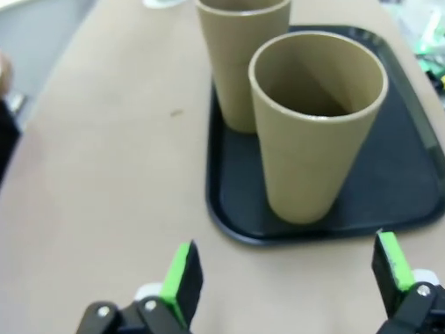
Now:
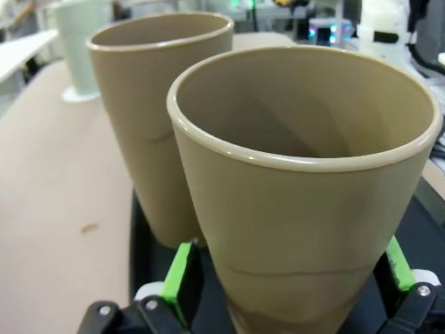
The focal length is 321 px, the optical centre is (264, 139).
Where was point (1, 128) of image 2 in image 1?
[87, 30]
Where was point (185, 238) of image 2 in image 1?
[247, 124]
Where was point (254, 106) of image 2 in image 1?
[298, 60]
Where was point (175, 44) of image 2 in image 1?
[257, 14]
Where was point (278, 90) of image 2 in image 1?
[312, 53]
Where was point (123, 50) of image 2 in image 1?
[224, 15]
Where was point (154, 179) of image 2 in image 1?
[234, 86]
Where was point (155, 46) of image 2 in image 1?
[244, 14]
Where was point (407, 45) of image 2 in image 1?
out of view
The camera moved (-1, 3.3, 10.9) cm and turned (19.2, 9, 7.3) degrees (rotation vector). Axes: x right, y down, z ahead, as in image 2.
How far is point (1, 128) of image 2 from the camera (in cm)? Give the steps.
Match in image 1: (87, 30)
Lens distortion: too large to triangulate
Depth ≈ 39.1 cm
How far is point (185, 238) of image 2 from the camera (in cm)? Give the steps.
Match in image 1: (247, 124)
Lens distortion: too large to triangulate
Depth ≈ 22.0 cm
